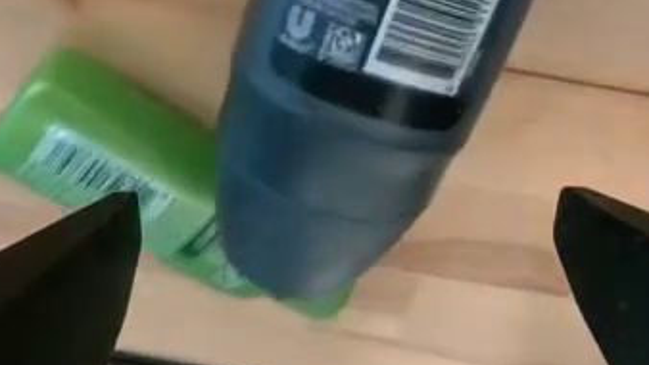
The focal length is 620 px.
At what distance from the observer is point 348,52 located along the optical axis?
0.285 ft

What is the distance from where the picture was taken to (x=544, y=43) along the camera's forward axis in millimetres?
125

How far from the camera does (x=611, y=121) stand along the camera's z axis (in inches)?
5.48

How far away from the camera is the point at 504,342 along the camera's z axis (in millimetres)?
220

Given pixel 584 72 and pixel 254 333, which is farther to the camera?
pixel 254 333

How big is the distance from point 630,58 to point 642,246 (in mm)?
54

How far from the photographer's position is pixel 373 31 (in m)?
0.085

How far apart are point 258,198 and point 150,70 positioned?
5.7 cm

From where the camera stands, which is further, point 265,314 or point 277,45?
point 265,314

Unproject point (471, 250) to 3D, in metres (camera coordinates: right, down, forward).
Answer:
(0.042, 0.019, 0.182)

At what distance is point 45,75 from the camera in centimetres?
13.3

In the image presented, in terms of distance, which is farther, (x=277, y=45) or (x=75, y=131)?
(x=75, y=131)

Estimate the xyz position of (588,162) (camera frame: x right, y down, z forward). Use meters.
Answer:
(0.062, -0.005, 0.150)

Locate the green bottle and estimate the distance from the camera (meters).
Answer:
(106, 118), 0.137 meters

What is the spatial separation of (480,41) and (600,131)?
0.219 feet

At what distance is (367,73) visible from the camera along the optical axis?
88 mm

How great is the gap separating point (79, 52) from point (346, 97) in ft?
0.267

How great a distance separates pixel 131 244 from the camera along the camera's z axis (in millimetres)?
103
